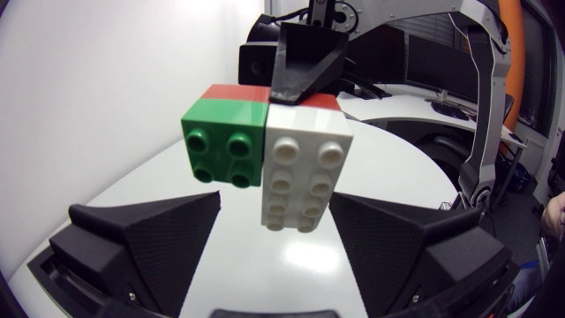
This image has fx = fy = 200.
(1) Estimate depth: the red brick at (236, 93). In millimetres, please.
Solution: 87
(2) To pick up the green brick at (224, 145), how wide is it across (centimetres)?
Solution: 2.9
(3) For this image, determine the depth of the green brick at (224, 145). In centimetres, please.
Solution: 7.1
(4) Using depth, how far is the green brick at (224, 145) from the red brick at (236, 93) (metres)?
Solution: 0.028
